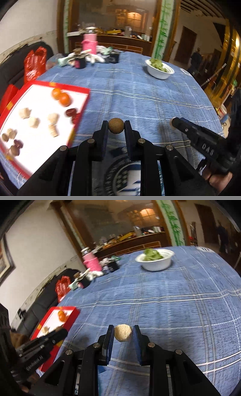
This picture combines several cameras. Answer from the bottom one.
Query: The blue checked tablecloth near <165, 298> and the point at <66, 248>: distance?
Result: about 69.0 inches
Query: Under 15 inches from the camera, the blue checked tablecloth near <165, 298>? True or false?
Result: true
Query: At what distance from the camera does the point at <192, 282> appear?
Result: about 7.0 inches
Query: The point at <98, 362> or the point at <186, 326>: which one is farther away from the camera?
Result: the point at <186, 326>
Query: What's the depth of the point at <58, 264> in this frame?
Result: about 44.1 inches
Query: the depth at the point at <153, 375>?
Result: about 1.7 inches
Query: Determine whether the point at <166, 317> is positioned at a distance of less than 8 inches from the camera. True or false?
Result: true
